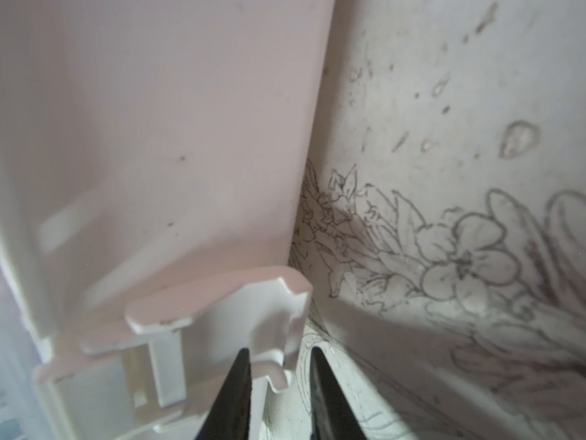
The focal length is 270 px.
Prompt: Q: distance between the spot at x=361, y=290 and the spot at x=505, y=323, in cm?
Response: 3.8

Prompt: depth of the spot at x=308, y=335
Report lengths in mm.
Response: 121

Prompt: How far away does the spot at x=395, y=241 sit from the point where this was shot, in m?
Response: 0.078

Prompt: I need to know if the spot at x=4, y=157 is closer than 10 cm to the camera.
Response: yes

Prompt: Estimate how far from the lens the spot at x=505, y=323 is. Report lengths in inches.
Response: 2.4

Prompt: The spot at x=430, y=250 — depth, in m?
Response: 0.071

